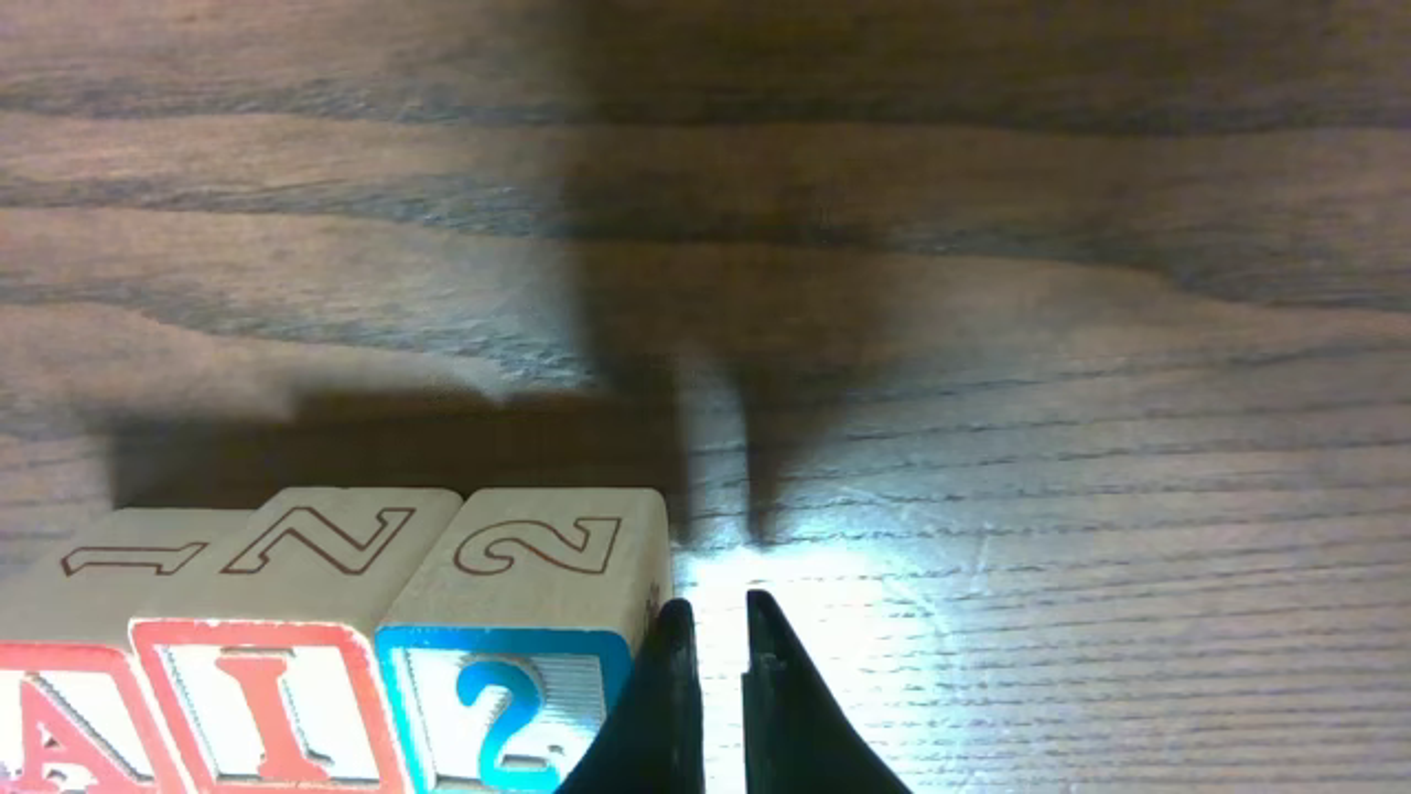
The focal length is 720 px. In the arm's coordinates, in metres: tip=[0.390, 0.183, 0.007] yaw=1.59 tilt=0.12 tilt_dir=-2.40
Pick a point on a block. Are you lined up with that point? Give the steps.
Block: at (521, 614)
Where the gripper would land: (706, 590)
Gap right in the picture: about -0.019 m
Gap up in the picture: about 0.014 m (measured parallel to the ground, though from here the point appears below the landing spot)
Picture right, in the arm's axes = (cos(yaw), sin(yaw)) = (cos(1.59), sin(1.59)) = (-0.019, 1.000)
Picture up, in the arm's axes = (-sin(yaw), cos(yaw)) = (-1.000, -0.019)
Move = gap right * picture right + gap up * picture up = -0.019 * (-0.019, 1.000) + 0.014 * (-1.000, -0.019) = (-0.014, -0.019) m
Target = tip + move = (0.390, 0.183) + (-0.014, -0.019) = (0.376, 0.164) m
Length of the move = sqrt((-0.014)^2 + (-0.019)^2) = 0.024 m
Lined up (within 0.02 m)? 0.024 >= 0.02, so no
